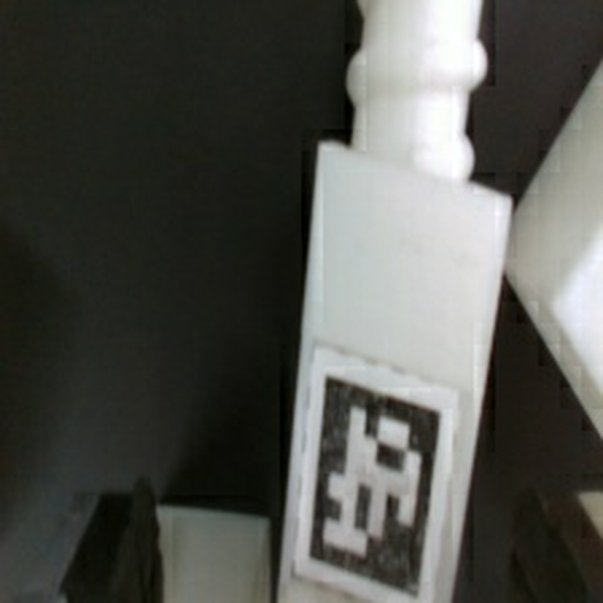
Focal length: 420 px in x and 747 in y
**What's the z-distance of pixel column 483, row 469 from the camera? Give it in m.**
0.101 m, roughly.

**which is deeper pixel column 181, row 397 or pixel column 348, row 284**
Pixel column 181, row 397 is the more distant one.

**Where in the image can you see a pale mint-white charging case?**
I'd need a view that shows the pale mint-white charging case, and this one doesn't.

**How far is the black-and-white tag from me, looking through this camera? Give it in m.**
Roughly 0.074 m.

